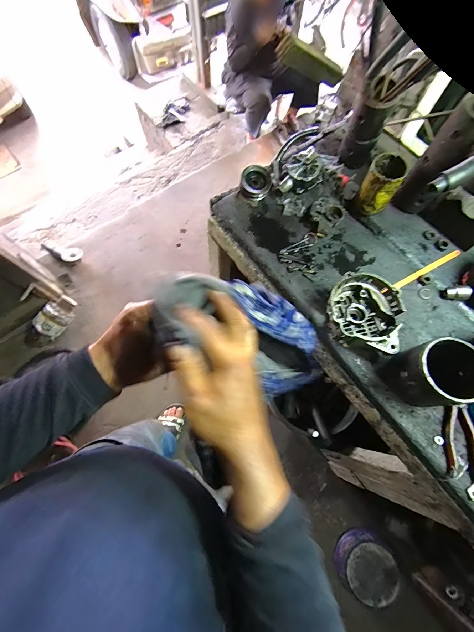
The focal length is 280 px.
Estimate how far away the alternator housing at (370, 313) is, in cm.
56.9
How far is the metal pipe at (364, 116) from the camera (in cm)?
64.7
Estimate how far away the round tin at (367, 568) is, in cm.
106.6
